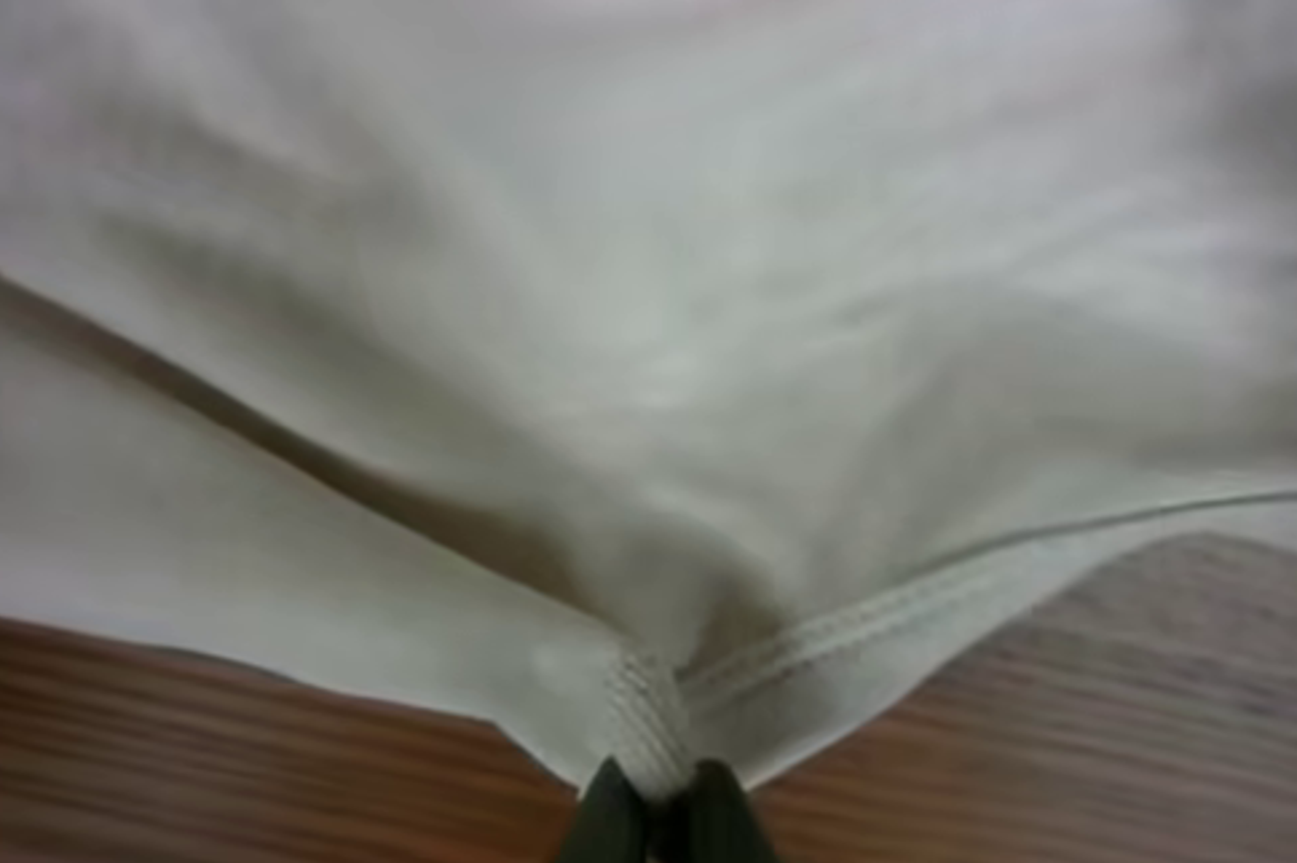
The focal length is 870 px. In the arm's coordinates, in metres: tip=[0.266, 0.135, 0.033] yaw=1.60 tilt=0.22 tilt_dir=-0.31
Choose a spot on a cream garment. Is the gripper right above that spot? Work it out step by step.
Cream garment: pixel (548, 363)
Going straight down, the gripper lands at: (703, 535)
Gap right in the picture ≈ -0.021 m
Gap up in the picture ≈ 0.027 m
Picture right, in the arm's axes = (cos(yaw), sin(yaw)) = (cos(1.60), sin(1.60)) = (-0.029, 1.000)
Picture up, in the arm's axes = (-sin(yaw), cos(yaw)) = (-1.000, -0.029)
Move = gap right * picture right + gap up * picture up = -0.021 * (-0.029, 1.000) + 0.027 * (-1.000, -0.029) = (-0.026, -0.022) m
New position = tip + move = (0.266, 0.135) + (-0.026, -0.022) = (0.240, 0.113) m
Distance to move = sqrt((-0.026)^2 + (-0.022)^2) = 0.034 m
Lined up (within 0.02 m)? 0.034 >= 0.02, so no
